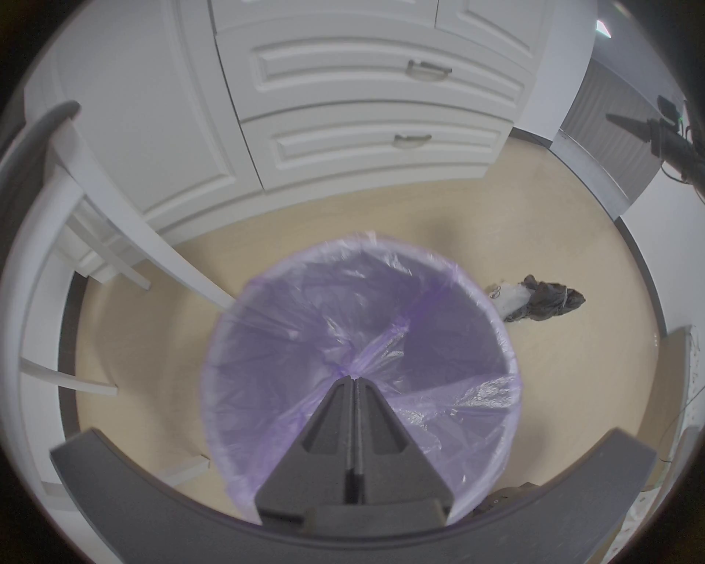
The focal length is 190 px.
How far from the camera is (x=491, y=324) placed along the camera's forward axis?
0.127 m

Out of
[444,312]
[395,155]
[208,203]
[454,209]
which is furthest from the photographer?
[454,209]

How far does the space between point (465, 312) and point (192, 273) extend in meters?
0.328

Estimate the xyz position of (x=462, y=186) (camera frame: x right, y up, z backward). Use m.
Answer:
(0.402, 0.350, -0.587)

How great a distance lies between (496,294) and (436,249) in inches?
7.13

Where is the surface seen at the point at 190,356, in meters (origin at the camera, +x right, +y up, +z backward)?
(-0.352, -0.160, -0.319)

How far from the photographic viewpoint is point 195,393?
11.23 inches

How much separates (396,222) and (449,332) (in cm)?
39.5

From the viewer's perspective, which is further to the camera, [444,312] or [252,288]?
[444,312]

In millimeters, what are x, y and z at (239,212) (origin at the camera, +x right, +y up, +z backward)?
(-312, 196, -464)

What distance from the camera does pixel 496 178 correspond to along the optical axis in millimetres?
643

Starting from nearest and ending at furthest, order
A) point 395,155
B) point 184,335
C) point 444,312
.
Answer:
point 444,312 < point 184,335 < point 395,155

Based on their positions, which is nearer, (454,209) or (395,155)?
(395,155)

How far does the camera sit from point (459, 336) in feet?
0.494

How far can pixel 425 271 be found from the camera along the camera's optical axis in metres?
0.149

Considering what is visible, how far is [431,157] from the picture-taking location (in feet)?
1.592

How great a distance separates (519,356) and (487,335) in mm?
360

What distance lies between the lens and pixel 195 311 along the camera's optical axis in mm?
367

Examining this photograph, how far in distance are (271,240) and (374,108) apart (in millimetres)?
398

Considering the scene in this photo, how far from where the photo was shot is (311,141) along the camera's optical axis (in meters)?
0.360

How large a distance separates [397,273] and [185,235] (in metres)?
0.618

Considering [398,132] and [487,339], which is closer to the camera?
[487,339]

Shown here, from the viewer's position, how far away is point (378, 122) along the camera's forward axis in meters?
0.358
